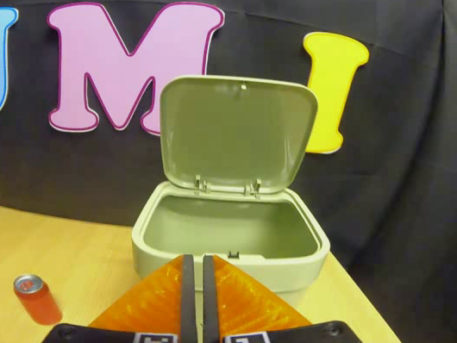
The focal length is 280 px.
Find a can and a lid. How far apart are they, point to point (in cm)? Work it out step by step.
Can: at (32, 289), depth ≈ 31.0 cm
Lid: at (234, 118), depth ≈ 31.4 cm
Difference across the image ≈ 41.0 cm
Depth difference = 31.4 - 31.0 = 0.4 cm
Straight-line distance = sqrt(difference across the image^2 + depth difference^2) = sqrt(41.0^2 + 0.4^2) = 41.0 cm
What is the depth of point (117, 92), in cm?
52.2
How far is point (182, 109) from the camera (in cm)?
31.4
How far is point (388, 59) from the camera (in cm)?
49.0
